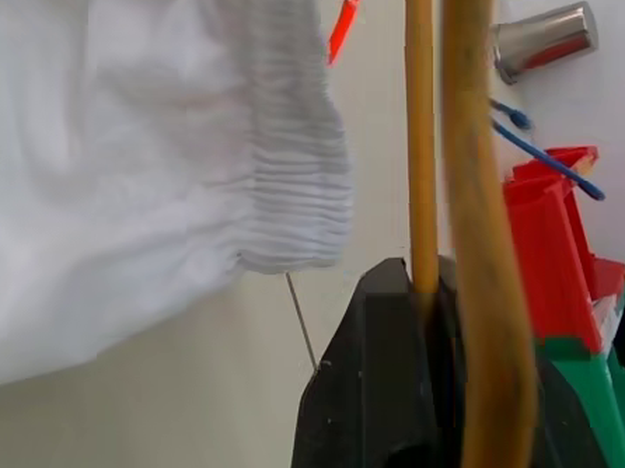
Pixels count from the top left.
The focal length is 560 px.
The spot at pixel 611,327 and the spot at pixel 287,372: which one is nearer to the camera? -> The spot at pixel 287,372
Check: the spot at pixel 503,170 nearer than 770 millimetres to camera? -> Yes
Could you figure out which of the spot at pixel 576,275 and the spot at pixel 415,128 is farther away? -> The spot at pixel 576,275
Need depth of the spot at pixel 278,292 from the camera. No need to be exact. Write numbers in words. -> Two hundred forty-five millimetres
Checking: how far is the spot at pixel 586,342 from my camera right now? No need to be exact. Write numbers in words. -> Three hundred eighty-four millimetres
